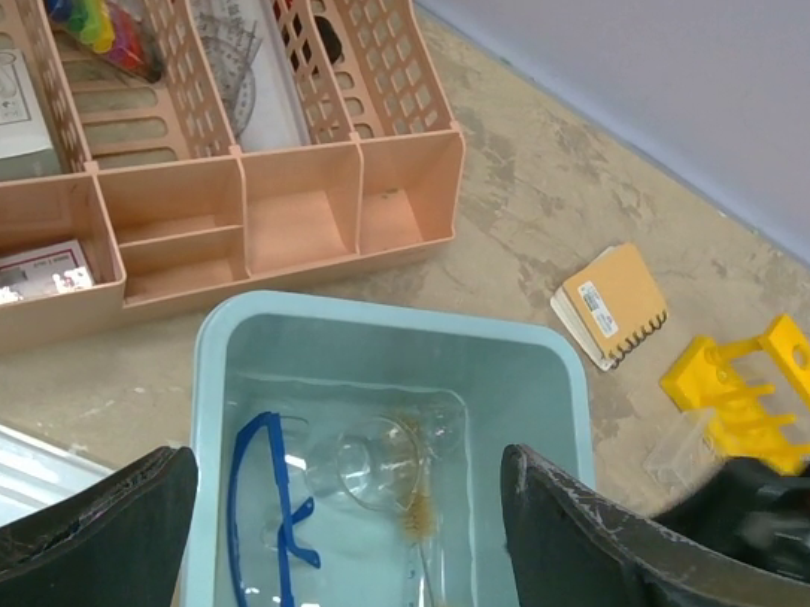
If the robot visits the brush at 425,510 first and then the goggles at 267,555, which way does it travel between them, right or left?
Left
Does moving the goggles at 267,555 to the image centre require decreasing its x-coordinate?
No
